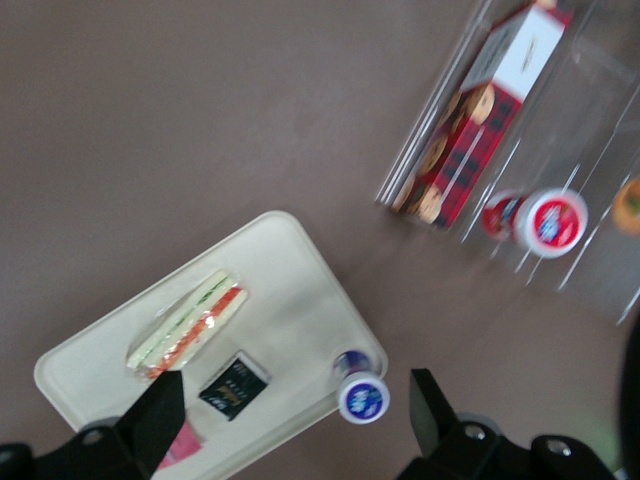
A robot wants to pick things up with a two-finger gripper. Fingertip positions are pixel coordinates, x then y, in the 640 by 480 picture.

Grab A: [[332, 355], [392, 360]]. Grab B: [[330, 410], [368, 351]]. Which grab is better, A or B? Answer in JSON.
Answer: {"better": "B", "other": "slips"}

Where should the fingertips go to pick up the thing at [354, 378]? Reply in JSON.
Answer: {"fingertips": [[328, 396], [391, 376]]}

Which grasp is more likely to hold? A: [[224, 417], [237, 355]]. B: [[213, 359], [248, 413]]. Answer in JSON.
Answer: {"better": "B", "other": "finger_hits_object"}

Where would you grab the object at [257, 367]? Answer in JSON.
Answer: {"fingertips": [[209, 361], [260, 401]]}

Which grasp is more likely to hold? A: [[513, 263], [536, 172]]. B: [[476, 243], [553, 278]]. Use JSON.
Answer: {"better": "A", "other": "slips"}

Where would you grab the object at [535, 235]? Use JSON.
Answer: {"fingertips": [[526, 262], [543, 177]]}

